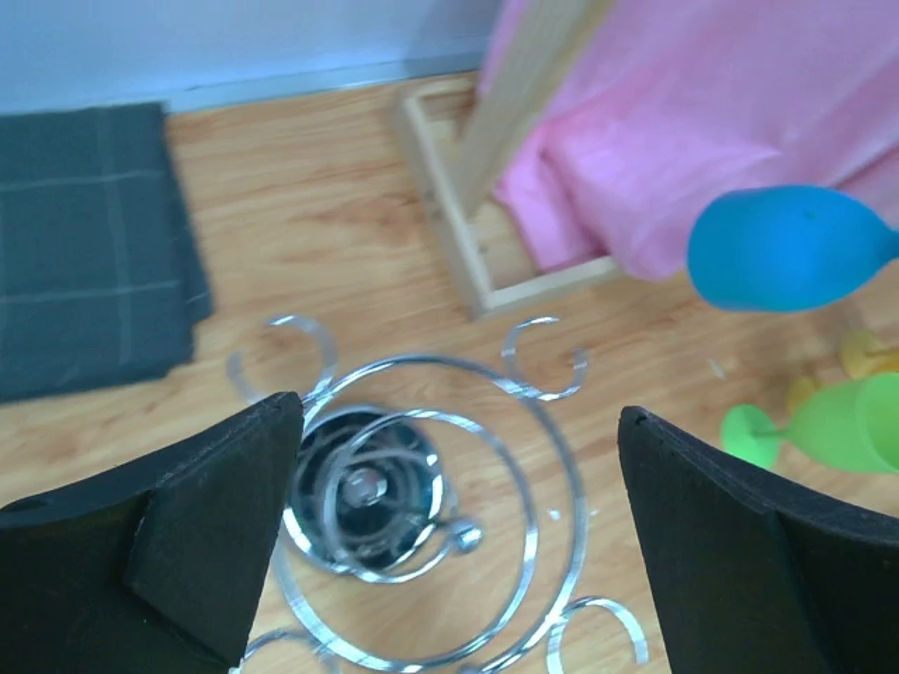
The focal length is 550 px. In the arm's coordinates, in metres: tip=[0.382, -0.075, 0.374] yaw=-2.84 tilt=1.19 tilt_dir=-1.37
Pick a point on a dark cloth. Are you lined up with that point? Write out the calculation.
Dark cloth: pixel (104, 288)
Where the gripper would land if lowered straight down: (361, 479)
Offset right in the image: about -0.219 m
Offset up in the image: about 0.139 m
Image right, in the arm's axes = (cos(yaw), sin(yaw)) = (cos(-2.84), sin(-2.84)) = (-0.955, -0.297)
Image up, in the arm's axes = (-sin(yaw), cos(yaw)) = (0.297, -0.955)
Move = offset right * image right + offset up * image up = -0.219 * (-0.955, -0.297) + 0.139 * (0.297, -0.955) = (0.250, -0.068) m
New position = tip + move = (0.382, -0.075) + (0.250, -0.068) = (0.632, -0.143) m
Length of the move = sqrt(0.250^2 + (-0.068)^2) = 0.259 m
Lined up (within 0.02 m)? 0.259 >= 0.02, so no
